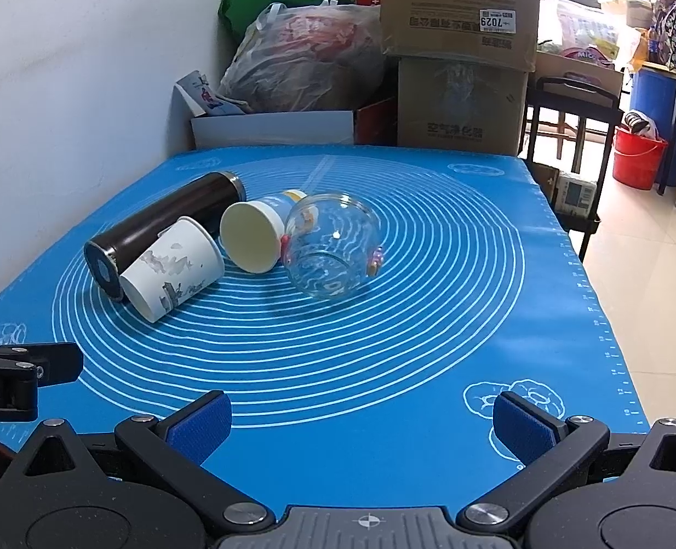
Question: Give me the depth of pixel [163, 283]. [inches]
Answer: 12.4in

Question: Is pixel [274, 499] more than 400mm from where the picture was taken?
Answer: No

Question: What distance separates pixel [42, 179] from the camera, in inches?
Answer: 18.7in

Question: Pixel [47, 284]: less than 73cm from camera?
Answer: Yes

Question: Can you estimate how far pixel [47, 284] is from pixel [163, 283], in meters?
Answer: 0.226m

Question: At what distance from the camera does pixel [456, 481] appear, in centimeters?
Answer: 20.0cm

